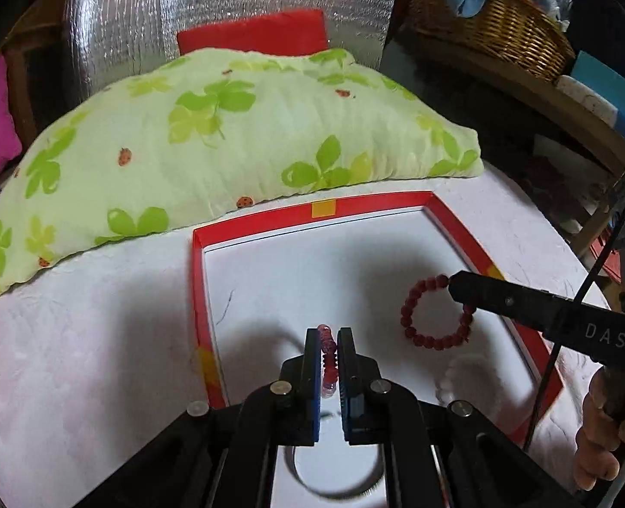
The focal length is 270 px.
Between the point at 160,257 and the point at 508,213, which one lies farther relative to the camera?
the point at 508,213

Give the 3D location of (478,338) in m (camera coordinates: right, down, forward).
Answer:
(0.148, 0.074, 0.193)

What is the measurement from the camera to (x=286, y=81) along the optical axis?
28.2cm

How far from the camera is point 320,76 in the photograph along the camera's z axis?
12.76 inches

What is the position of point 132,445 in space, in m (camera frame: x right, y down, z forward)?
(-0.134, 0.135, 0.119)

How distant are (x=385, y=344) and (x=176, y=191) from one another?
23.8cm

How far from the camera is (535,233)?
328 millimetres

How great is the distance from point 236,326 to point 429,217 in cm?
24.4

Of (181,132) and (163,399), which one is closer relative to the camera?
(163,399)

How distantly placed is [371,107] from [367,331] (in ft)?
0.843

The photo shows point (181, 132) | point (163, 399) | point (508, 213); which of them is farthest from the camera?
point (508, 213)

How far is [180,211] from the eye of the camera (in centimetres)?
24.7

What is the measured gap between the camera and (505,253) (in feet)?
0.926

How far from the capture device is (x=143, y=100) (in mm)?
229

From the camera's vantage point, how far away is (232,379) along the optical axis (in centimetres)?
16.2

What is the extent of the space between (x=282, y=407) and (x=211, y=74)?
403 millimetres

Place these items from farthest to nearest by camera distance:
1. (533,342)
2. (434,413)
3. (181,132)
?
1. (181,132)
2. (533,342)
3. (434,413)

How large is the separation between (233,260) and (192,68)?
0.328m

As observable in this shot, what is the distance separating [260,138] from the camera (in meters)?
0.251

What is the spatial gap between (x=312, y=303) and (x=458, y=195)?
300mm

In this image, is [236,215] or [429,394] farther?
[236,215]

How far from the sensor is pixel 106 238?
0.738 ft

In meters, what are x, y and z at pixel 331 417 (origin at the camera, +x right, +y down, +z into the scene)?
(0.011, 0.107, 0.149)
